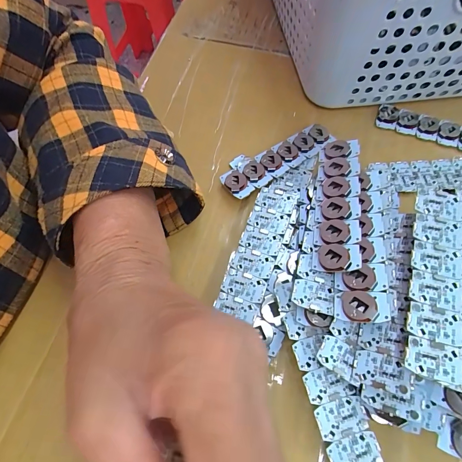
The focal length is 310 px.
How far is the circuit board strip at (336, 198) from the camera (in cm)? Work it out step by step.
Edges: (336, 140), (336, 272)
True size ≈ 9.2 cm
Size in the image = 272 - 140 = 132 px
Distance = focal length * true size / size in the image = 310 * 9.2 / 132 = 21.6 cm
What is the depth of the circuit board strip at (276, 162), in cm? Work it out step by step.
Edges: (225, 187), (325, 127)
True size ≈ 9.8 cm
Size in the image = sqrt((325 - 225)^2 + (187 - 127)^2) = 117 px
Distance = focal length * true size / size in the image = 310 * 9.8 / 117 = 26.0 cm
